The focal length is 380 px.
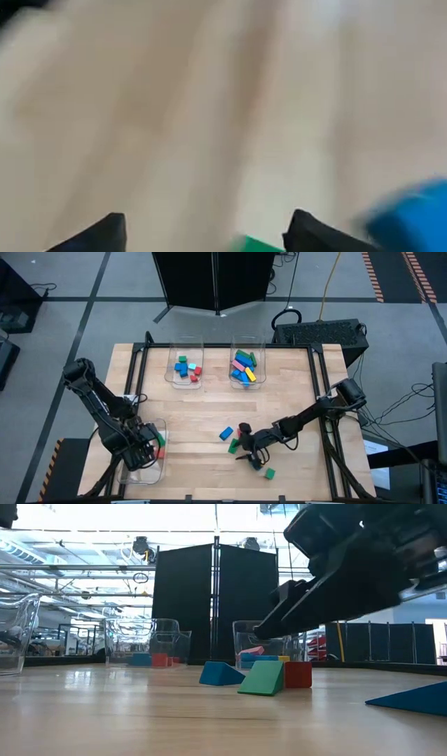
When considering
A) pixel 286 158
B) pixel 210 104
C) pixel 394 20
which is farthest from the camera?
pixel 394 20

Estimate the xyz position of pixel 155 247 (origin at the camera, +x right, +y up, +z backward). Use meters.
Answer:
(-0.029, -0.052, -0.156)

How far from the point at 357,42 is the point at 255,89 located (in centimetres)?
7.9

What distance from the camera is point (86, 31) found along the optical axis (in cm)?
26.2

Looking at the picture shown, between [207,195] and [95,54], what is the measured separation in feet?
0.425

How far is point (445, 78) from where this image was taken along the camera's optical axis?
9.23 inches

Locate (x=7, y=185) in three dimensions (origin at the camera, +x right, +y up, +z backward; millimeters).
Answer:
(-106, -29, -173)

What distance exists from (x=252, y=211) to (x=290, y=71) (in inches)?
3.90

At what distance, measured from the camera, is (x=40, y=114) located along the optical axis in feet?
0.678

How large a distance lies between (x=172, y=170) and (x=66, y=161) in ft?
0.180

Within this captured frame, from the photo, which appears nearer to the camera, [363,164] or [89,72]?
[363,164]

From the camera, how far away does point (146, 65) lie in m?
0.238

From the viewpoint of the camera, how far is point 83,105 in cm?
21.3

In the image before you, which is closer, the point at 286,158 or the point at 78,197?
the point at 78,197

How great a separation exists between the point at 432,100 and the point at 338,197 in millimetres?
87

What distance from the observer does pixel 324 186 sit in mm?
181

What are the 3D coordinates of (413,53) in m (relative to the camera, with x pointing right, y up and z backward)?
(0.112, 0.042, -0.249)

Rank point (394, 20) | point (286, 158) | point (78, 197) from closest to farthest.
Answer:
point (78, 197)
point (286, 158)
point (394, 20)

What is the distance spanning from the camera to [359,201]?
0.176m

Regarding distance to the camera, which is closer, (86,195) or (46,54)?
(86,195)

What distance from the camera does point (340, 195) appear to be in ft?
0.582

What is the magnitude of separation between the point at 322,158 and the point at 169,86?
9.5 cm

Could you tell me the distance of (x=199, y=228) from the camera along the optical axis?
0.163m
